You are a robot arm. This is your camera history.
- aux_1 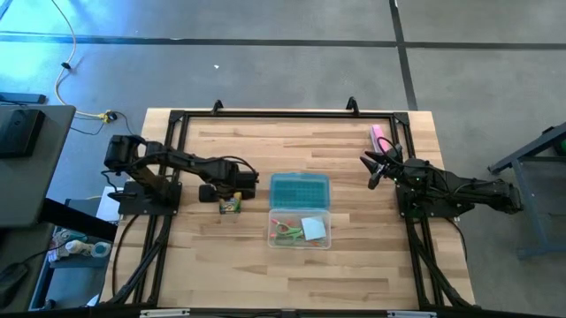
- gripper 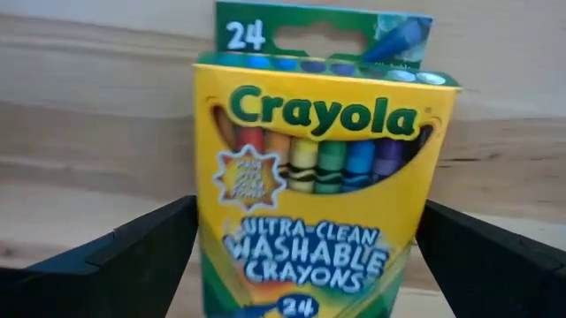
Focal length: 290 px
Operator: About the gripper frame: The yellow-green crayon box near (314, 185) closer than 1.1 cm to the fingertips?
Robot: nope
